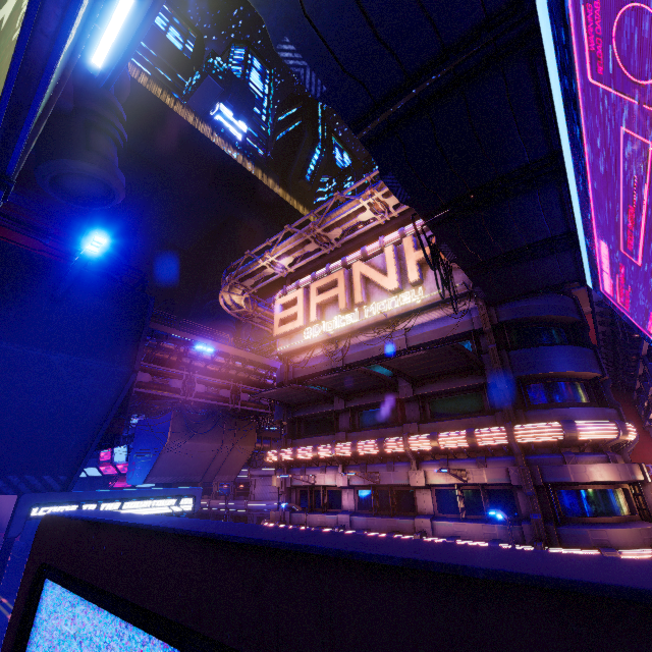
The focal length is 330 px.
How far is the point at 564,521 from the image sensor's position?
13.7 metres

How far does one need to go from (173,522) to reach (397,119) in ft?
31.3

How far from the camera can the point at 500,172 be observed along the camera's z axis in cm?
986

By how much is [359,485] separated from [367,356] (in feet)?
26.3

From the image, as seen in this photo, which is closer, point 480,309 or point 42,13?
point 42,13

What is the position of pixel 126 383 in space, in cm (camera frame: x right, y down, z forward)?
(-627, 181, 1026)

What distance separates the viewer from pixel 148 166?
2665 inches

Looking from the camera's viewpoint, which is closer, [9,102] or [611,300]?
[9,102]

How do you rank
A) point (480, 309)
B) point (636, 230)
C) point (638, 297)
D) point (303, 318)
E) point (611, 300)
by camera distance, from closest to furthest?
point (636, 230) → point (638, 297) → point (611, 300) → point (480, 309) → point (303, 318)

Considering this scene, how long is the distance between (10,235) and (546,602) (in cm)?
8267

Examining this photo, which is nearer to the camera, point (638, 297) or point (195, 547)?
point (195, 547)

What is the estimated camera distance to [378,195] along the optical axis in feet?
68.1

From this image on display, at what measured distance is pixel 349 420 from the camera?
2197 centimetres

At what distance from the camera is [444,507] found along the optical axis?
1689 cm

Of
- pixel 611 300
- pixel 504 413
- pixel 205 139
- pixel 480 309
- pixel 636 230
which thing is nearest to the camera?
pixel 636 230

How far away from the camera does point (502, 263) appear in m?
14.1

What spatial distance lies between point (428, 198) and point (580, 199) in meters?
4.17

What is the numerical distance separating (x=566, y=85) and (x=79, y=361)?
13378mm

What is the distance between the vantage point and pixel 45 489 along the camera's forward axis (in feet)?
33.9

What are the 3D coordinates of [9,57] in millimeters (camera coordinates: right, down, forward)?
(-6262, -5314, 6453)

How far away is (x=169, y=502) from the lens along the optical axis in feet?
37.3

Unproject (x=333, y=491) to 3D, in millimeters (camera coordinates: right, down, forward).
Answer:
(501, 10847, 21359)

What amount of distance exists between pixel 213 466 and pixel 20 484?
2644 centimetres
